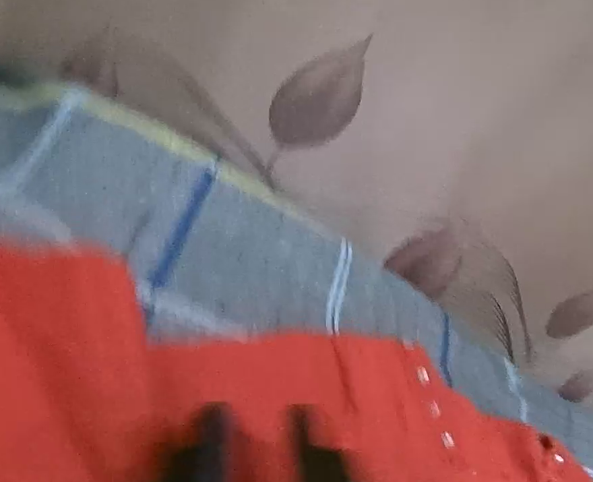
Prompt: What's the distance to the point at (x=519, y=25) from the camera position?
Response: 22.5 cm

Prompt: camera to the point at (x=397, y=27) distance pls
Response: 24.3 cm

Prompt: How much further from the camera does the point at (x=296, y=205) appear to be than the point at (x=296, y=307)?
Response: 5.9 cm

Prompt: Work out how far the point at (x=348, y=276) is from the camera's viewpoint.
Response: 27.9 cm

Prompt: Tell me the distance from the viewpoint to the point at (x=426, y=334).
Response: 28.9 cm

Prompt: Is the camera more than 10 cm away from the point at (x=207, y=42)? (Y/N)
Response: Y

